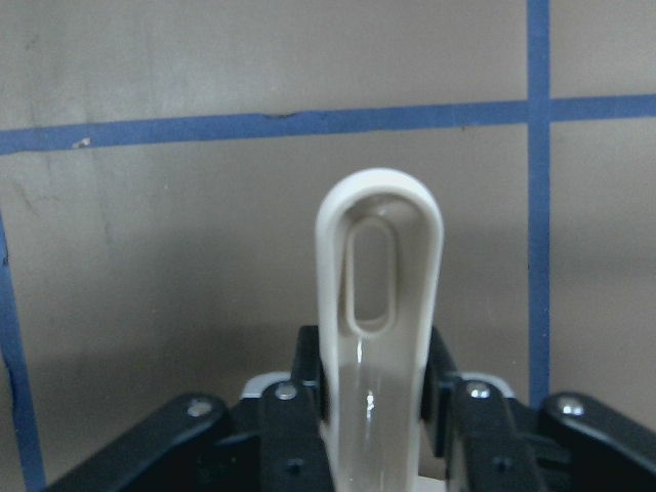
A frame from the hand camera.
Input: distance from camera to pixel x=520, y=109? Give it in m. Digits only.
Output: 0.198
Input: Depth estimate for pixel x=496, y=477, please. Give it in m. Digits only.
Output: 0.079
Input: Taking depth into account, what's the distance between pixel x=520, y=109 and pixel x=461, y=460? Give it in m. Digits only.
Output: 0.157
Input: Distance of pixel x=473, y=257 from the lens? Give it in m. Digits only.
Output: 0.204
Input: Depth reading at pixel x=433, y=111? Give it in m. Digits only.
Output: 0.197
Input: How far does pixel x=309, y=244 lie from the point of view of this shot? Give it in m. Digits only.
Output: 0.201
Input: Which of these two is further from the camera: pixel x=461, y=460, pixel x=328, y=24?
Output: pixel x=328, y=24
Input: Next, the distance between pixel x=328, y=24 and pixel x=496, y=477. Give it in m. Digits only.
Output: 0.175
